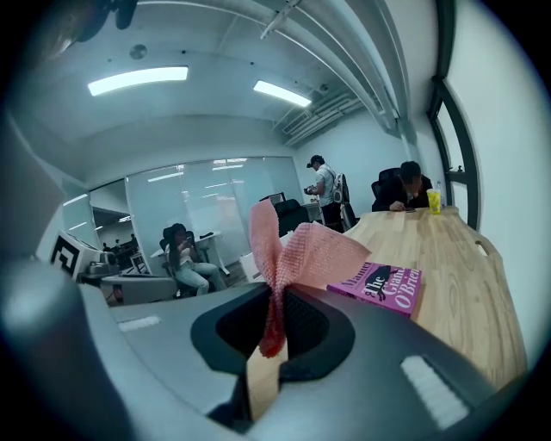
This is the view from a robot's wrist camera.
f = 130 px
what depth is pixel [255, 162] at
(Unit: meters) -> 3.3
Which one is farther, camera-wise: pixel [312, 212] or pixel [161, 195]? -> pixel [312, 212]
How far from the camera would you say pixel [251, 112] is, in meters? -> 2.7
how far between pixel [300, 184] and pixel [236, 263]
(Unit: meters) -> 3.1
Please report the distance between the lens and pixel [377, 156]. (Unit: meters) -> 2.3
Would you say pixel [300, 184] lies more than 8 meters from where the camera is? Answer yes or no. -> No.
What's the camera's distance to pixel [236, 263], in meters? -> 2.6
